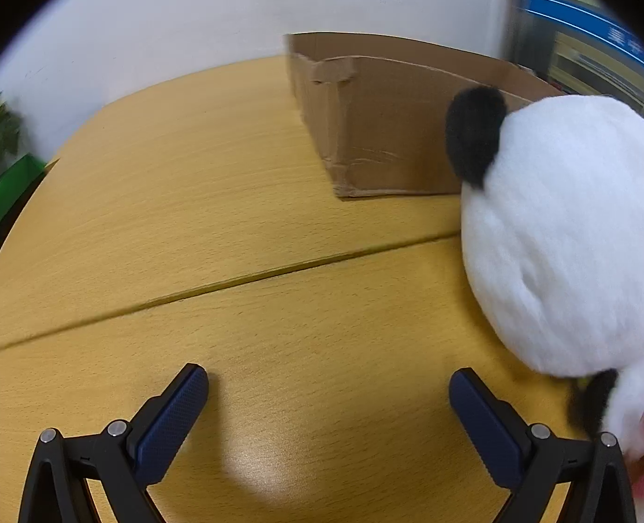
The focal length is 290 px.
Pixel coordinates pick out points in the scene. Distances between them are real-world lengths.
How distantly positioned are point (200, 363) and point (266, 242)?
0.076 metres

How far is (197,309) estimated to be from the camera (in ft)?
0.439

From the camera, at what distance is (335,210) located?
17.8cm

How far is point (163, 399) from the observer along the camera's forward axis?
78 millimetres

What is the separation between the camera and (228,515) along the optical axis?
0.239 feet

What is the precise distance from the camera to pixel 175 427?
75 mm

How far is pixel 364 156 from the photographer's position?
148 millimetres

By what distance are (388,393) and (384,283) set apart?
5.7 centimetres

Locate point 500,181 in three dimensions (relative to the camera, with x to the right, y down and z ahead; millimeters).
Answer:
(60, -28, 81)

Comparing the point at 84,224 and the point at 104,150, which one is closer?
the point at 84,224

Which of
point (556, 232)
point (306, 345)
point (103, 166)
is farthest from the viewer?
point (103, 166)

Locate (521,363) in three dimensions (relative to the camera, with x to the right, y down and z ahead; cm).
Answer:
(10.0, 4.9, 11.2)

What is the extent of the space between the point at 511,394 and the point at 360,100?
15.5cm

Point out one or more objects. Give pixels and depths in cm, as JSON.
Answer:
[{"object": "cardboard box", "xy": [386, 120], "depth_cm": 13.1}, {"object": "bare wooden table", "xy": [214, 203], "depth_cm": 18.5}]

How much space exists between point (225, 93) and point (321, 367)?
0.434 metres

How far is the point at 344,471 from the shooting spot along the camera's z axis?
0.087 meters

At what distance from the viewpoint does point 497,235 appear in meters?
0.088

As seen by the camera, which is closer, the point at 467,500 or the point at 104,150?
the point at 467,500
